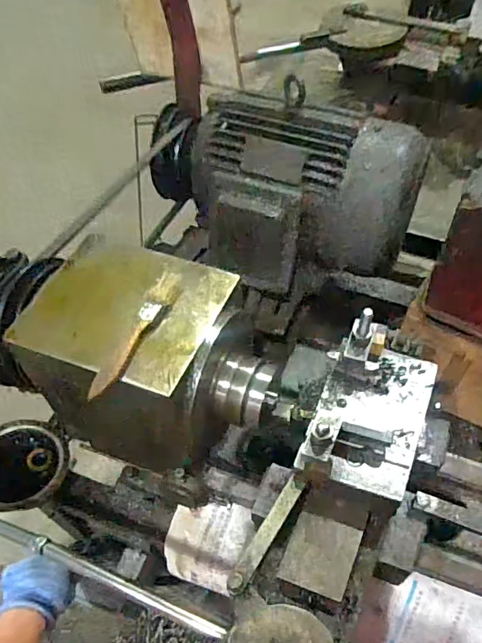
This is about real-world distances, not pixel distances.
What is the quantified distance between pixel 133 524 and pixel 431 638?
0.426 m

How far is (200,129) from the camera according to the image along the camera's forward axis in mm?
806

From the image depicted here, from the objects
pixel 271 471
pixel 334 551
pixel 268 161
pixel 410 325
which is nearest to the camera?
pixel 334 551

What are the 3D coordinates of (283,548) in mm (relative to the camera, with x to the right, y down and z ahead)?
(44, 232, 448)

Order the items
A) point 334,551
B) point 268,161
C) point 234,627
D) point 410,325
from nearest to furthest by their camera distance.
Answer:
point 234,627
point 334,551
point 410,325
point 268,161

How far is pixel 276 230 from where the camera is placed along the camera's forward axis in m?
0.656

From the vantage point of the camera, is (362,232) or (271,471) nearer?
(271,471)

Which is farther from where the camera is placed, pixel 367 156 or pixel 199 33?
pixel 199 33

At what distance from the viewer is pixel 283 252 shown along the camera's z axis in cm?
67.3

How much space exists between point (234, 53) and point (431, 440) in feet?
2.315

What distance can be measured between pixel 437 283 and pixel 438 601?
38.3cm

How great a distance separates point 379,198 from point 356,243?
0.064 metres

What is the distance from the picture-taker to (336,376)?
53.1 centimetres

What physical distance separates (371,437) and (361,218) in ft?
1.075

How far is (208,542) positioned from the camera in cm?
59.6

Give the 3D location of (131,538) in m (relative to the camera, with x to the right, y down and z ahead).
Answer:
(-0.158, 0.318, 0.653)

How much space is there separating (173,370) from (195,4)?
2.182 ft

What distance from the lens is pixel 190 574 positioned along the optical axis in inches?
23.87

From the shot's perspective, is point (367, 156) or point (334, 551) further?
point (367, 156)

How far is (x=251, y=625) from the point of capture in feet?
1.268

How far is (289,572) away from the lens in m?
0.424

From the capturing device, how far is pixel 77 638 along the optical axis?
3.634ft

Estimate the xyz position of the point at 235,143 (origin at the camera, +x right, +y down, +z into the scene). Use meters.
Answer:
(-0.002, -0.224, 0.747)
